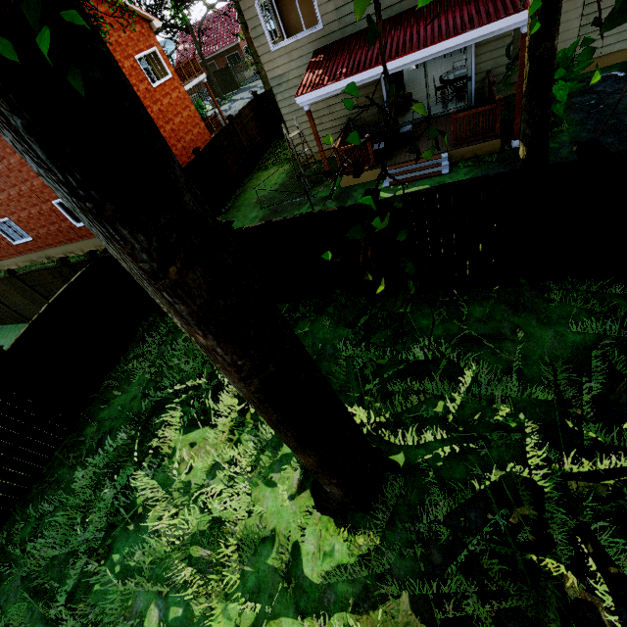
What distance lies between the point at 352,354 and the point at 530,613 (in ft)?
13.8

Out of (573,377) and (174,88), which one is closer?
(573,377)

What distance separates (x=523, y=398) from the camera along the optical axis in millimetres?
4840

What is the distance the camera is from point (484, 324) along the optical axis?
5844 millimetres

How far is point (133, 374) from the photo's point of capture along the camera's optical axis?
8578mm

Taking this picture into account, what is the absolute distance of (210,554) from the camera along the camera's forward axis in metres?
4.74

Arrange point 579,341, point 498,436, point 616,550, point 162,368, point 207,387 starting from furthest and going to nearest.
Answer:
point 162,368
point 207,387
point 579,341
point 498,436
point 616,550

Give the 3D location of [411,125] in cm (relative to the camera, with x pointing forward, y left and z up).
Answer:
(1035, -325, 619)

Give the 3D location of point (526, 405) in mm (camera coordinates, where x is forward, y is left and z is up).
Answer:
(4766, -3239, -1392)

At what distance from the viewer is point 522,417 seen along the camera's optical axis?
467 centimetres

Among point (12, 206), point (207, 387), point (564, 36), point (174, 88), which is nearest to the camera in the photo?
point (207, 387)

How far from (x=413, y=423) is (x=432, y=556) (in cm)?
170

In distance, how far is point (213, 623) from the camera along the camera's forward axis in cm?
420

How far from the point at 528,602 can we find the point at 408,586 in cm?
128

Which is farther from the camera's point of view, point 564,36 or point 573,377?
point 564,36

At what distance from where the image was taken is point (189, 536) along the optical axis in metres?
5.20

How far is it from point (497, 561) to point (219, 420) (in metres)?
5.08

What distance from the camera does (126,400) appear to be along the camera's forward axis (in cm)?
800

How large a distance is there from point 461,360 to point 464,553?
9.05 feet

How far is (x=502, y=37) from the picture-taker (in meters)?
9.62

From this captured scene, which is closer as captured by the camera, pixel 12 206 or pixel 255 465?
pixel 255 465

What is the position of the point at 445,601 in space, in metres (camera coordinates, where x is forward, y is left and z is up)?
(3.69, -1.55, -3.38)

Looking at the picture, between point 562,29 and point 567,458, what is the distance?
13.2 meters
